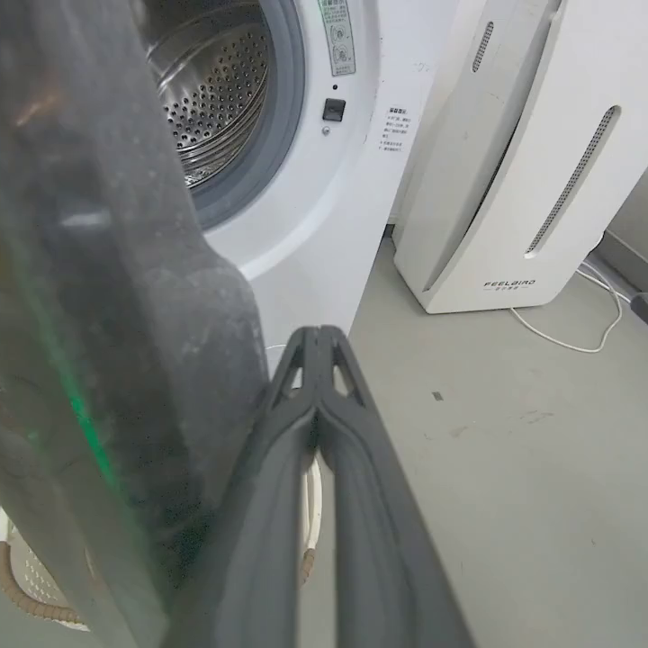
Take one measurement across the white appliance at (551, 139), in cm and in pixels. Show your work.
Actual span ≈ 40.4 cm
Edges: (457, 85), (632, 187)
Span in the image = √((632 − 457)² + (187 − 85)²) = 203 px
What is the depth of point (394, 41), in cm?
41.2
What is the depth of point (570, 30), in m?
0.613
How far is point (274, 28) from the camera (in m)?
0.389
